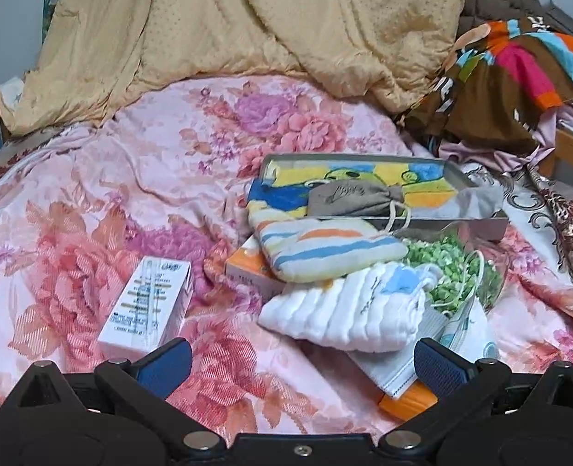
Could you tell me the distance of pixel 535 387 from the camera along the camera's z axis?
0.215 feet

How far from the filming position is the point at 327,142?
68.0 cm

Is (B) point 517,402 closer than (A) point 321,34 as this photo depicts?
Yes

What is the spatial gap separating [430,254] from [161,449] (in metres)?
0.346

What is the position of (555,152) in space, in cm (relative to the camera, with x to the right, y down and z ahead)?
(54.4, -17.9, 53.2)

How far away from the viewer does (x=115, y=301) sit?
0.883 ft

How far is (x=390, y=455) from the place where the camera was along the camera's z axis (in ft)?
0.172

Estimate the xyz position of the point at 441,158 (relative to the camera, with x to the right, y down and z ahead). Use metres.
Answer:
(0.316, -0.159, 0.649)

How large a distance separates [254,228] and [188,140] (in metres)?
0.338

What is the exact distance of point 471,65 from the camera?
2.085 feet

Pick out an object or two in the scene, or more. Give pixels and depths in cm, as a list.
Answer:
- striped cloth (322, 249): 26.4 cm
- grey drawstring bag (358, 199): 45.0 cm
- green-patterned pouch (456, 268): 32.4 cm
- grey tray (483, 221): 40.0 cm
- white ribbed cloth (345, 313): 22.7 cm
- white carton (147, 304): 26.7 cm

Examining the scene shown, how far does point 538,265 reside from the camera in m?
0.383

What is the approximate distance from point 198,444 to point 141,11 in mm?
970

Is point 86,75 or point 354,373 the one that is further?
point 86,75

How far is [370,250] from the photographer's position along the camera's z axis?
0.265m

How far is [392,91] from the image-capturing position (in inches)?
28.31

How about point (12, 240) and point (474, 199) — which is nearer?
point (12, 240)

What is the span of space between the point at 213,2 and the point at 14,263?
31.97 inches
